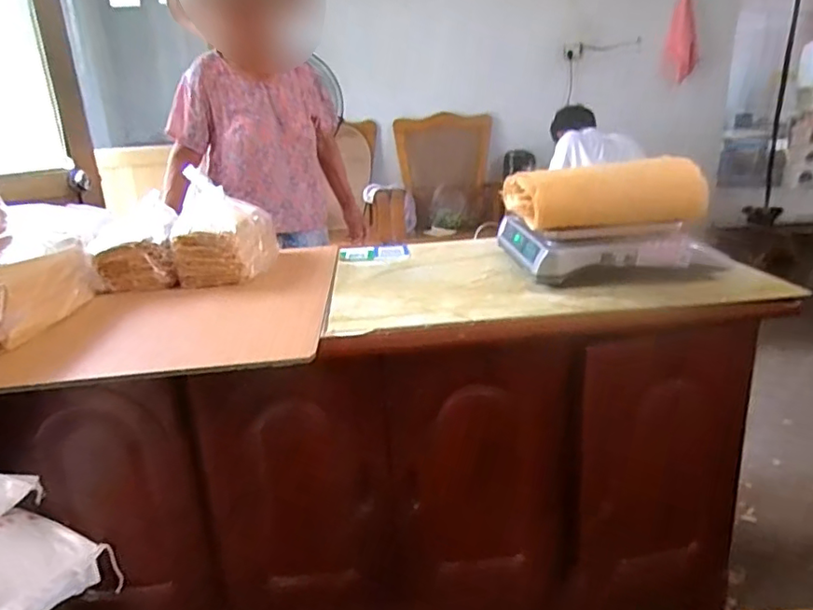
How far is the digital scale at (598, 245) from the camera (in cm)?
111.7
